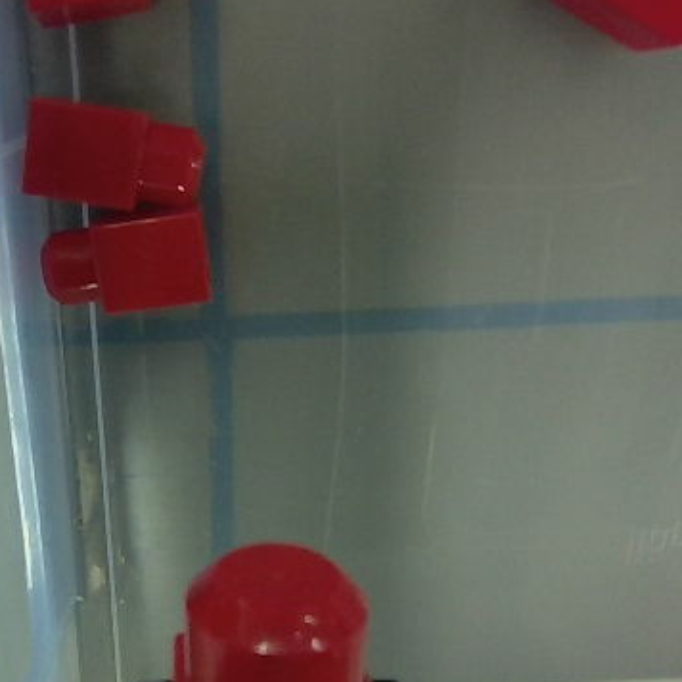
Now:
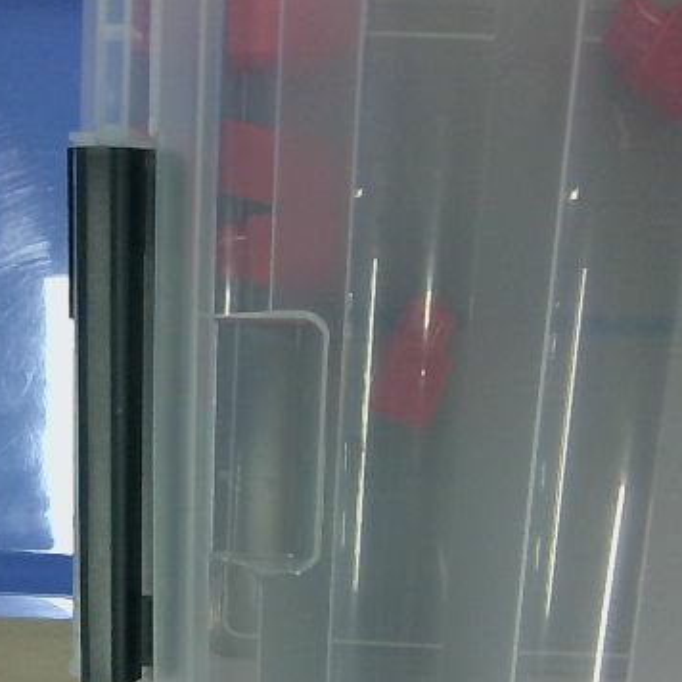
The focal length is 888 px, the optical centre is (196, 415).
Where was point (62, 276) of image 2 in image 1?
out of view
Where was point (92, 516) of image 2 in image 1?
out of view
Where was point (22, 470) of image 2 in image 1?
out of view
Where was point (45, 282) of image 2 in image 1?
out of view
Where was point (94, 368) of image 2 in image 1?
out of view
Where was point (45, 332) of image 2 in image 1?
out of view
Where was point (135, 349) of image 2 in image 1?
out of view
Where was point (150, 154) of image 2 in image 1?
out of view
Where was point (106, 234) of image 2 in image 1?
out of view
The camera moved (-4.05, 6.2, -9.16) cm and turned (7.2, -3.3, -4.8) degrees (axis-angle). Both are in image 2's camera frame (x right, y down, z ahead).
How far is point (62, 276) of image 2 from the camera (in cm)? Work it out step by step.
Same point in image 1: out of view, so can't triangulate
Depth: about 44.5 cm
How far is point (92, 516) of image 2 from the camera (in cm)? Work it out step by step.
Same point in image 1: out of view, so can't triangulate
Depth: about 28.4 cm
